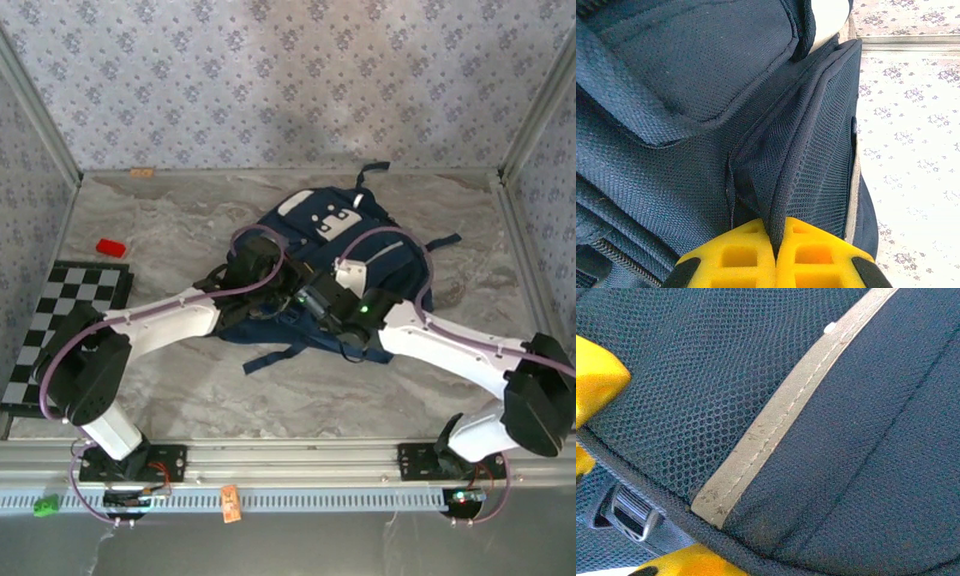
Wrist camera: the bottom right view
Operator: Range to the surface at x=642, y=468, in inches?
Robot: 3.2in.
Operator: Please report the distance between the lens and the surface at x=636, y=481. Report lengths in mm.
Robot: 80mm.
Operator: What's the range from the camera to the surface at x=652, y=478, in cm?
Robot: 8.1cm.
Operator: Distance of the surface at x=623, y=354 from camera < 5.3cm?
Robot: No.
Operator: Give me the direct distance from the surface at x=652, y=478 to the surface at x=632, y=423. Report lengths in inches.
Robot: 0.8in.
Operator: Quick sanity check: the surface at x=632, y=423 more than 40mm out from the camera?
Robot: Yes.
